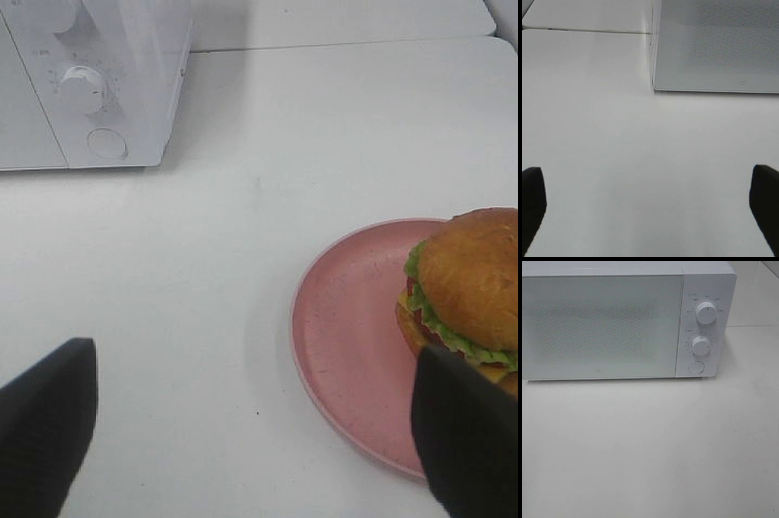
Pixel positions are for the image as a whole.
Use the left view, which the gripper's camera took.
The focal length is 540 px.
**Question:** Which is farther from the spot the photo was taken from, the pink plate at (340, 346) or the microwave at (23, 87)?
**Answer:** the microwave

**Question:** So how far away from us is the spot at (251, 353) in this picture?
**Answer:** 40.5 centimetres

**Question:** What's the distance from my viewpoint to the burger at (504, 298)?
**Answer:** 30.5 centimetres

